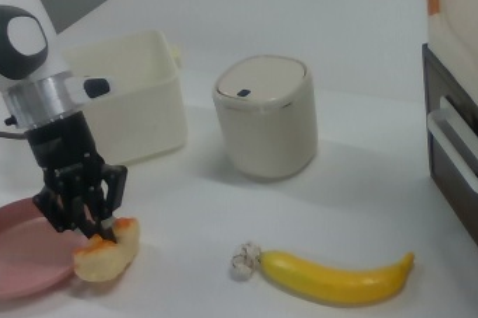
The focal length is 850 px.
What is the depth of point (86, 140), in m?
1.059
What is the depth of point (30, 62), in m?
0.966
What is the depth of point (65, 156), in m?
1.040
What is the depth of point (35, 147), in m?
1.044
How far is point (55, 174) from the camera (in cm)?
107.5
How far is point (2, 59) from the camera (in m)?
0.928
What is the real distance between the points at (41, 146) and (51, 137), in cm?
1.8
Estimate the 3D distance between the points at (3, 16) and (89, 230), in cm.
29.9
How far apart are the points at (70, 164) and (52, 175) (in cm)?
3.2
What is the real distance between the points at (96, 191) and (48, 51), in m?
0.184
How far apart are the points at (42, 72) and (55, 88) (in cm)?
2.5
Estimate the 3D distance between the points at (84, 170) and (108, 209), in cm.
5.7
